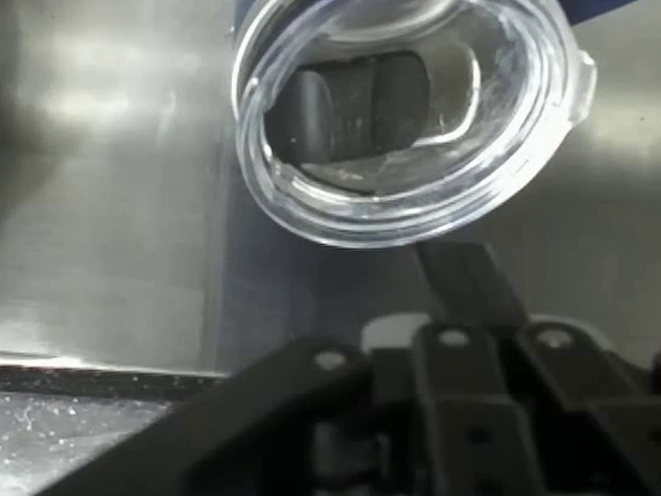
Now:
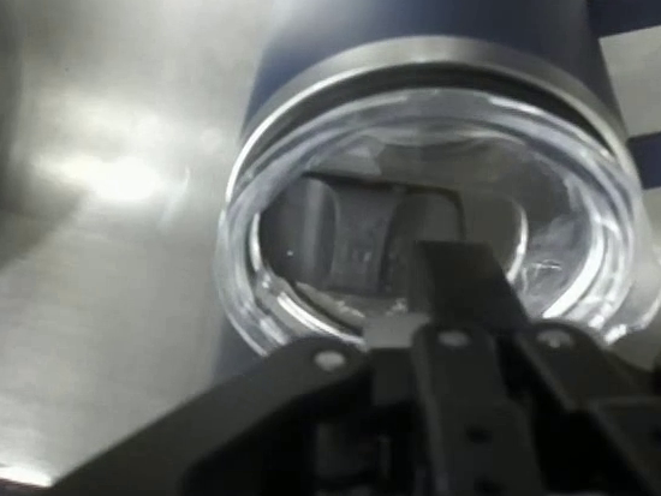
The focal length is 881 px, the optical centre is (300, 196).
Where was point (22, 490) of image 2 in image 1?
[83, 373]
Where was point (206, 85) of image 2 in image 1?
[179, 15]
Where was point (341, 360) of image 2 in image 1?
on the gripper
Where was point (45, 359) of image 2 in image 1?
[77, 269]
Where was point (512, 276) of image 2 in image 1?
[475, 118]
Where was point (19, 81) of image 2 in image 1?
[15, 32]
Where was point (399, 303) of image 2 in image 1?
[388, 157]
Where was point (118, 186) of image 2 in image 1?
[112, 119]
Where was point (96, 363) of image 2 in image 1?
[122, 268]
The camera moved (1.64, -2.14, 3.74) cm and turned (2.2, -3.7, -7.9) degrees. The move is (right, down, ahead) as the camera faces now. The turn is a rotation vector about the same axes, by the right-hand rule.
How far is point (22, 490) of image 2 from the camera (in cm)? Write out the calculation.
Same point in image 1: (83, 373)
Lens distortion: small
With the camera's turn undone = (83, 373) rotated by (-2.2, 3.7, 7.9) degrees = (117, 378)
Disparity in y = 378 - 490 = -112 px
Pixels from centre = 378 - 196 = 182 px
Depth = (focal length × move down - pixels from centre × move ahead) / disparity = (881 × (-2.14) - 182 × 3.74) / (-112) = (-1885.34 - 680.68) / (-112) = -2566.02 / (-112) = 22.9 cm
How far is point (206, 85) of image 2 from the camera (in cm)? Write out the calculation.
Same point in image 1: (179, 15)
Lens distortion: small
With the camera's turn undone = (179, 15) rotated by (-2.2, 3.7, 7.9) degrees = (260, 40)
Disparity in x = 260 - 206 = 54 px
Pixels from centre = 260 - 300 = -40 px
Depth = (focal length × move right - pixels from centre × move ahead) / disparity = (881 × 1.64 - (-40) × 3.74) / 54 = (1444.84 - (-149.6)) / 54 = 1594.44 / 54 = 29.5 cm
